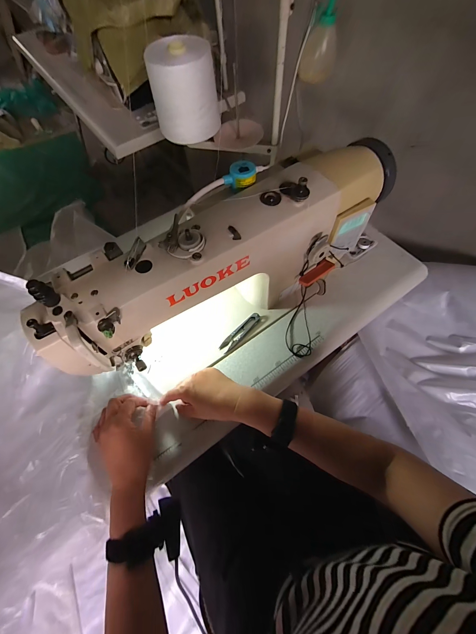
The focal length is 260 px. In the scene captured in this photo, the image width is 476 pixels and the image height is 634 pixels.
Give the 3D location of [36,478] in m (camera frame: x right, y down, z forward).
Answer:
(-0.295, 0.237, 0.387)

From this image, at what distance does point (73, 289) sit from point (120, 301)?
0.061 m

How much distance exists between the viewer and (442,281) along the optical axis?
2.373 feet

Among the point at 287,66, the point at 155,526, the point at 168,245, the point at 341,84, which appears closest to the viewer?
the point at 168,245

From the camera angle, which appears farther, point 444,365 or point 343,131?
point 343,131

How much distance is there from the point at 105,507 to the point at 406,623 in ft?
1.190

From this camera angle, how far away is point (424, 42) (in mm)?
623

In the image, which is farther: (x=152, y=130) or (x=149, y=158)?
(x=149, y=158)

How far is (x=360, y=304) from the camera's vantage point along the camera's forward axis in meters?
0.542

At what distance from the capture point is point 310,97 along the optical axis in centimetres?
87.2

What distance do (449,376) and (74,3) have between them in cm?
157.2

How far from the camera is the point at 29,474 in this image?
15.68 inches

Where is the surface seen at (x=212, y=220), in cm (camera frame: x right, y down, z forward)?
(-3.5, -13.2, 36.0)

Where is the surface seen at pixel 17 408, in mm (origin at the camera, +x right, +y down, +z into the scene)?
(-383, 159, 460)

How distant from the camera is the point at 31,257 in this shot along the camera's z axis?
52.42 inches

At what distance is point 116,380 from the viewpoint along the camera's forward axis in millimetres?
472

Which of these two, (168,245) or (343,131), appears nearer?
(168,245)

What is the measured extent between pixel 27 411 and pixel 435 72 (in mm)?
1128

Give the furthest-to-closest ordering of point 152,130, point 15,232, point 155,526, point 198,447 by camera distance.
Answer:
point 15,232, point 152,130, point 198,447, point 155,526

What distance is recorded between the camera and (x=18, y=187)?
6.502 ft

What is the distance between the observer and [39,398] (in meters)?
0.471

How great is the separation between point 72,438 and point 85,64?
124.9cm

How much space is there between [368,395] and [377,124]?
0.777 meters
